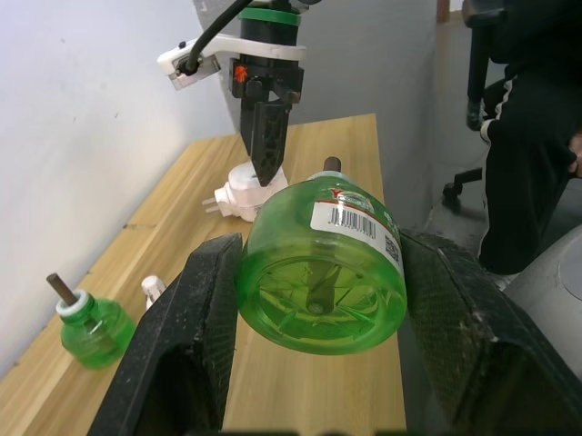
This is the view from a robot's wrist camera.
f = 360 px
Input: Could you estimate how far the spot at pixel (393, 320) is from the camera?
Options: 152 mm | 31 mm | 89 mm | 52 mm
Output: 89 mm
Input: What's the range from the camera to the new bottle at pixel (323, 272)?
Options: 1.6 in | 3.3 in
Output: 3.3 in
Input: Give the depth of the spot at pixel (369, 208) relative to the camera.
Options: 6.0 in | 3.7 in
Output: 3.7 in
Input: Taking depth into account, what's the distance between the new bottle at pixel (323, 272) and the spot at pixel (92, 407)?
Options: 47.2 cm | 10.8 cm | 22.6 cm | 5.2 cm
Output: 22.6 cm
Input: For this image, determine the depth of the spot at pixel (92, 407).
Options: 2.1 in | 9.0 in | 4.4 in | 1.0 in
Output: 9.0 in
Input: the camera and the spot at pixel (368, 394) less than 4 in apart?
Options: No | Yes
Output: No
